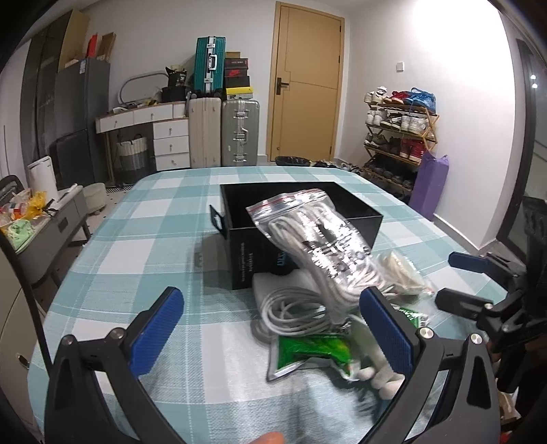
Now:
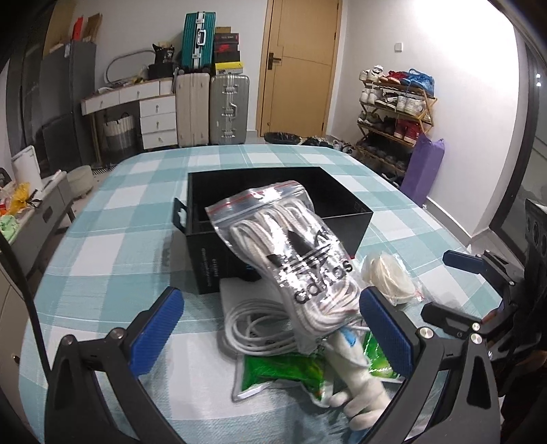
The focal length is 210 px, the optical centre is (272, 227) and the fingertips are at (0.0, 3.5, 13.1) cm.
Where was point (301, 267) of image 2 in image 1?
[330, 251]
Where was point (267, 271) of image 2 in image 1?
[302, 255]
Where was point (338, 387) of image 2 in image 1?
[365, 363]
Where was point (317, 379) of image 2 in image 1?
[346, 357]
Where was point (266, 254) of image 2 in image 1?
[301, 241]
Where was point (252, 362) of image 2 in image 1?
[286, 343]
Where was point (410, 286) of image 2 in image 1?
[420, 280]
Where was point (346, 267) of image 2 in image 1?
[366, 252]
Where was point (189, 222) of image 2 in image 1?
[229, 222]
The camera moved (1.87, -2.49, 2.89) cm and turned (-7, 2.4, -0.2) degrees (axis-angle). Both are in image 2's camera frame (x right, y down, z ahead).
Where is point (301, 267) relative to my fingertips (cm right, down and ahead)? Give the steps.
Same point in image 1: (330, 251)
Lens distortion: small
Without the rotation = (330, 251) rotated by (7, -2.4, 0.2) degrees = (320, 225)
Shift in y = 225 - 267 = -42 px
Pixels from centre = 225 - 227 = -2 px
Depth = (focal length × move down - pixels from centre × move ahead) / shift = (210 × (-2.49) - (-2) × 2.89) / (-42) = (-522.9 - (-5.78)) / (-42) = -517.12 / (-42) = 12.3 cm
Right of the camera = (x - centre x) × depth / focal length = (301 - 272) × 12.3 / 210 = 1.7 cm
Down from the camera = (y - centre y) × depth / focal length = (267 - 227) × 12.3 / 210 = 2.3 cm
Offset = (right, down, depth) - fingertips = (1.7, 2.3, 12.3) - (0.0, 3.5, 13.1) = (1.7, -1.2, -0.8) cm
Between the fingers? maybe
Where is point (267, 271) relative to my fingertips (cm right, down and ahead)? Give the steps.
Same point in image 1: (302, 255)
Lens distortion: small
Without the rotation = (302, 255) rotated by (7, -2.4, 0.2) degrees = (293, 229)
Shift in y = 229 - 271 = -42 px
Pixels from centre = 229 - 227 = 2 px
Depth = (focal length × move down - pixels from centre × move ahead) / shift = (210 × (-2.49) - 2 × 2.89) / (-42) = (-522.9 - 5.78) / (-42) = -528.68 / (-42) = 12.6 cm
Right of the camera = (x - centre x) × depth / focal length = (267 - 272) × 12.6 / 210 = -0.3 cm
Down from the camera = (y - centre y) × depth / focal length = (271 - 227) × 12.6 / 210 = 2.6 cm
Offset = (right, down, depth) - fingertips = (-0.3, 2.6, 12.6) - (0.0, 3.5, 13.1) = (-0.3, -0.9, -0.5) cm
Between the fingers? yes
